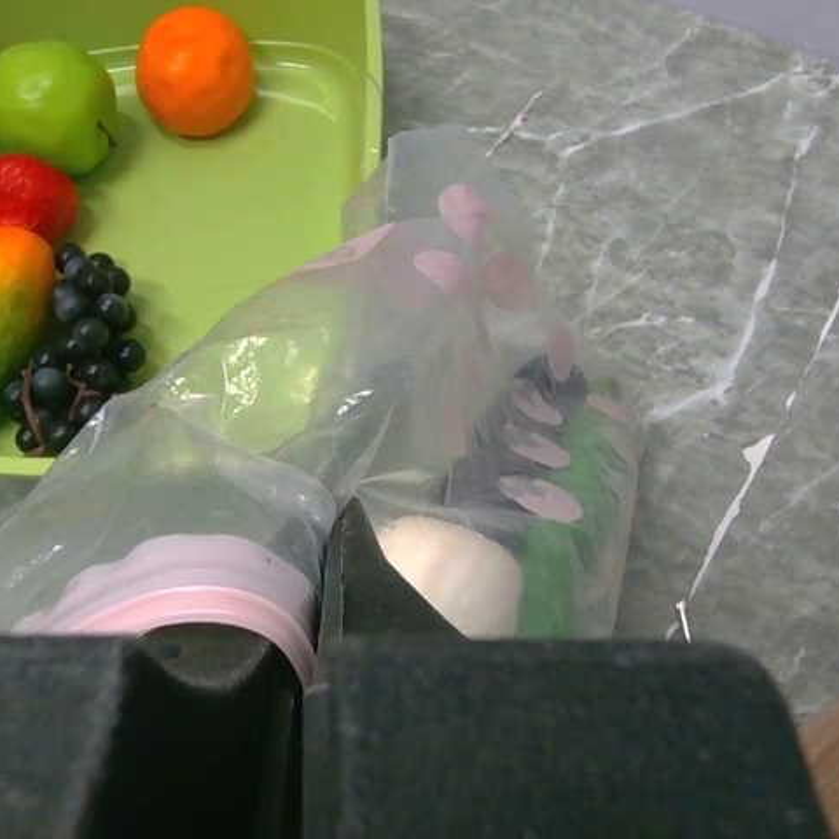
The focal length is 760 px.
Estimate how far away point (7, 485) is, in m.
0.420
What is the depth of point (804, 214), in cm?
44.9
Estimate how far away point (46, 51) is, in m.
0.454
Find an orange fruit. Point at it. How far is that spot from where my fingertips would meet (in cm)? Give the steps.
Where the fingertips would meet: pixel (330, 511), depth ~ 14.9 cm
Orange fruit: pixel (194, 62), depth ~ 46.9 cm
Forward = object depth - fingertip depth = 46.9 - 14.9 = 32.0 cm
Right of the fingertips ~ -9.7 cm
Down from the fingertips ~ -23.9 cm
Straight-line distance = sqrt(forward**2 + right**2 + down**2) = sqrt(32.0**2 + (-9.7)**2 + (-23.9)**2) = 41.1 cm
